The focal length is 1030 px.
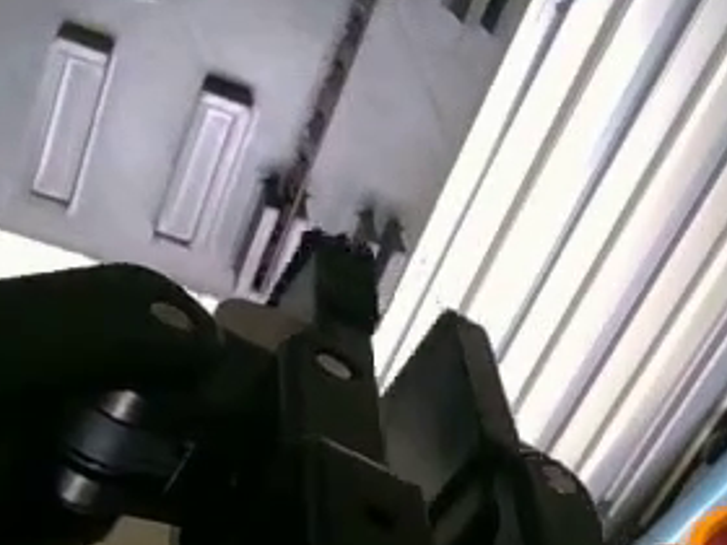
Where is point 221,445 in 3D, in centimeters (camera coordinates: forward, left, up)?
(10.9, 1.5, -1.9)

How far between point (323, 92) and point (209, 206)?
54 mm

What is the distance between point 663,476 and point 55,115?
0.935 ft

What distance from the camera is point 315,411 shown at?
0.103m

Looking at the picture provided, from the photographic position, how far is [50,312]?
4.02 inches

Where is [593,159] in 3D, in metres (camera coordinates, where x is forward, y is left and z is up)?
(0.372, -0.082, 0.039)

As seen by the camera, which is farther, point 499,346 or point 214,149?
point 499,346

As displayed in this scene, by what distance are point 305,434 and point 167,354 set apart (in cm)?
1.8

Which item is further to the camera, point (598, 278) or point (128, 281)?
point (598, 278)

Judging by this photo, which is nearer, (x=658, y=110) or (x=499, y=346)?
(x=658, y=110)

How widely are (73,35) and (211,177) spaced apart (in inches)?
2.43

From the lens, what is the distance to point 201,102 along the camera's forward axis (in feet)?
1.100

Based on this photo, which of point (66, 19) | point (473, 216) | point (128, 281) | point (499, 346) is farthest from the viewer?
point (499, 346)

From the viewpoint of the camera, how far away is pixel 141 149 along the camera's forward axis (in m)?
0.347

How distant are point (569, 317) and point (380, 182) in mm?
96

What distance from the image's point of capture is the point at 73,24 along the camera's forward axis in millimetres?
329

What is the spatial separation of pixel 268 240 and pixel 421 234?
58mm

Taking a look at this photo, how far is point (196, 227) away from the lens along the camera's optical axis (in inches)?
13.98

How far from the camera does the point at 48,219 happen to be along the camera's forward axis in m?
0.354

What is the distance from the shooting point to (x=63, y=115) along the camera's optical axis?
335 mm

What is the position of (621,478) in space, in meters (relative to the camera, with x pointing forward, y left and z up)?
(0.434, -0.111, -0.089)

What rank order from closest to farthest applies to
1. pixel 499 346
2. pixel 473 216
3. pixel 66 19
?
pixel 66 19
pixel 473 216
pixel 499 346

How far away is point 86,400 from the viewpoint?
0.334 feet
